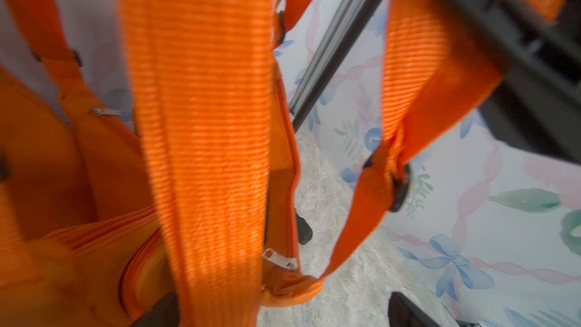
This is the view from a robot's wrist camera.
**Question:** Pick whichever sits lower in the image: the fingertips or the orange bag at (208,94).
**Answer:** The fingertips

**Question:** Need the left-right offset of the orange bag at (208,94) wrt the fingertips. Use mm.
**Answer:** Left: 20 millimetres

